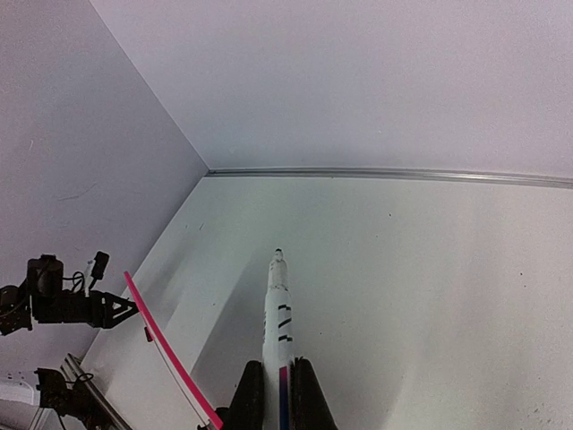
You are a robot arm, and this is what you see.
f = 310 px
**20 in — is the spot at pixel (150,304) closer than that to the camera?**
No

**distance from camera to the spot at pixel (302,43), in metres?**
The depth is 0.53 m.

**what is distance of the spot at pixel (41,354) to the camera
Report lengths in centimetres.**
That's 60 cm.

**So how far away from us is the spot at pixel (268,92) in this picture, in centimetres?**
Its depth is about 67 cm.

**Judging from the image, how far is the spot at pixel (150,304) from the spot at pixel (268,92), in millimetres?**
Roughly 582 mm in a straight line.

